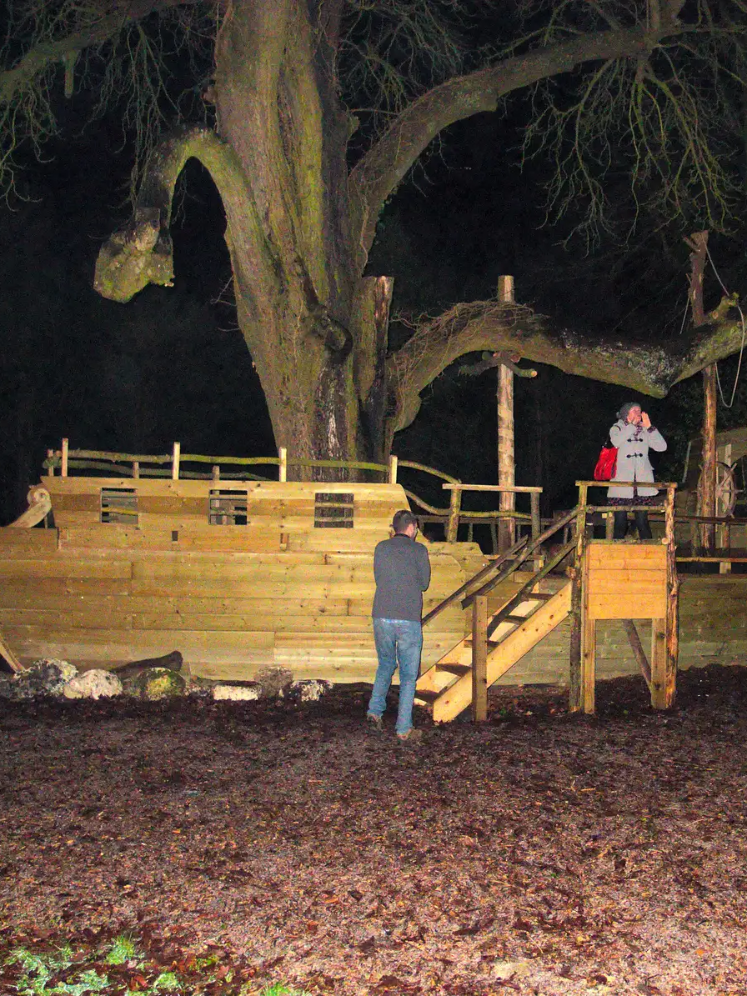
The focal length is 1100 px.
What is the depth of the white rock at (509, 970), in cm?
467.2
